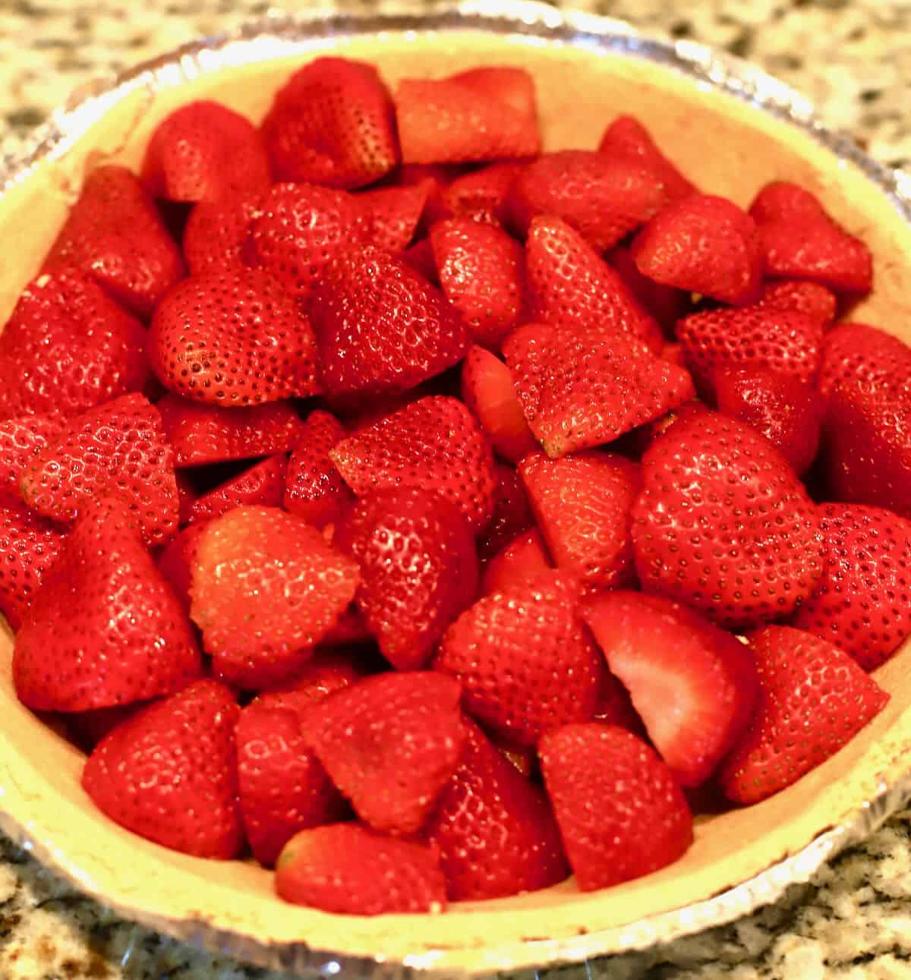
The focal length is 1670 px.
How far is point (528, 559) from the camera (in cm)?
31.5
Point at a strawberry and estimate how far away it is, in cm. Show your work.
Position in the image: (725, 524)
Edge pixels: (670, 430), (778, 617)
Span in the image = sqrt((778 - 670)^2 + (617 - 430)^2) = 216 px
Actual span ≈ 4.0 cm
Distance = focal length * actual span / span in the image = 1670 * 4.0 / 216 = 30.9 cm
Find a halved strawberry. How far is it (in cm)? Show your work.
Position in the image: (800, 709)
Edge pixels: (742, 801), (837, 647)
Span in the image = sqrt((837 - 742)^2 + (801 - 647)^2) = 181 px
Actual span ≈ 3.2 cm
Distance = focal length * actual span / span in the image = 1670 * 3.2 / 181 = 29.5 cm
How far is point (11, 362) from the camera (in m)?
0.343
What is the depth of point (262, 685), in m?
0.302
